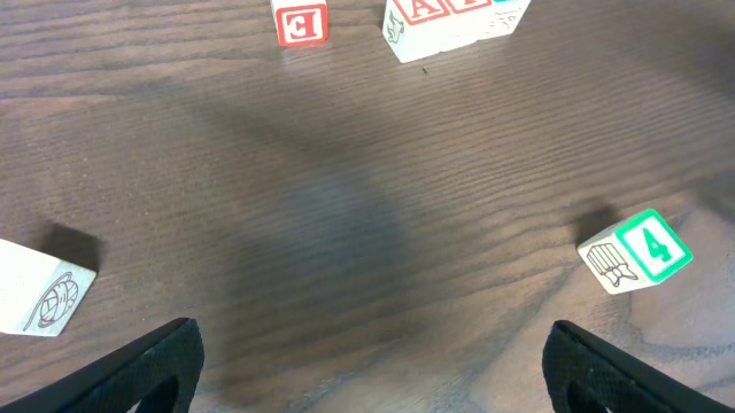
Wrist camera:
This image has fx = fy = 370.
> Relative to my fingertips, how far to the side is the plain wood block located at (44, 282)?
12.7 cm to the left
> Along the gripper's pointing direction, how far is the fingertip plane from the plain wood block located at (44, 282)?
4.6 cm
